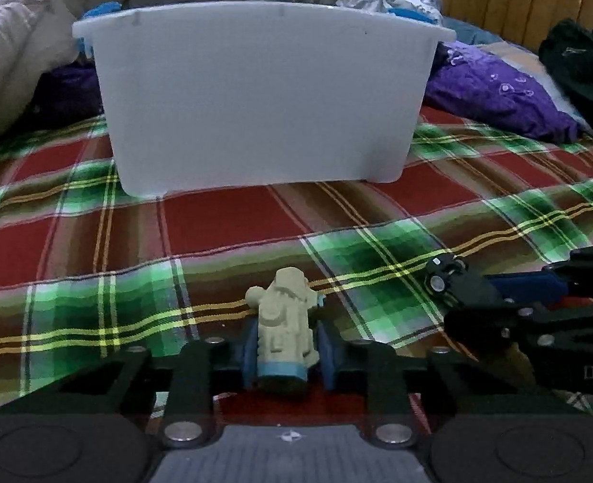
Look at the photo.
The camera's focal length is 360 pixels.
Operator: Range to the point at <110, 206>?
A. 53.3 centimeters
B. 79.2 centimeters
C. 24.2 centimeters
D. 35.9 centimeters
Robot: C
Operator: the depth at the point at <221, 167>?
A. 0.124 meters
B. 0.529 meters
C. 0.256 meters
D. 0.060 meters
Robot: C
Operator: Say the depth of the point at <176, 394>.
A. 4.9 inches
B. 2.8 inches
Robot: B
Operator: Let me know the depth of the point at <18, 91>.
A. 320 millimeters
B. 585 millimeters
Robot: A
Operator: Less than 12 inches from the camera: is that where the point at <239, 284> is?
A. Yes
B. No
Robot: A
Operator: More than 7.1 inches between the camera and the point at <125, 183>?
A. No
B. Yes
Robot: B
